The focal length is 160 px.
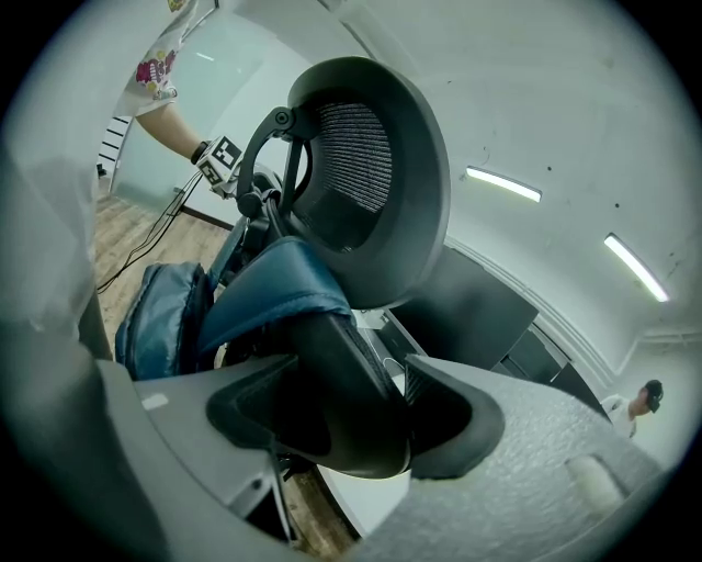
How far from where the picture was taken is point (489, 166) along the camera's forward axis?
190.2 cm

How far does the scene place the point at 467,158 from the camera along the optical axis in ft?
6.969

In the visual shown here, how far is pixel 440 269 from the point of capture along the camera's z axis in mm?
521

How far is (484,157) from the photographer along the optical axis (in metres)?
1.844

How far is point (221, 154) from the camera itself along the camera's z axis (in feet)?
0.708

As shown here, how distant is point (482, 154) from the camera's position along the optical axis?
182.3cm
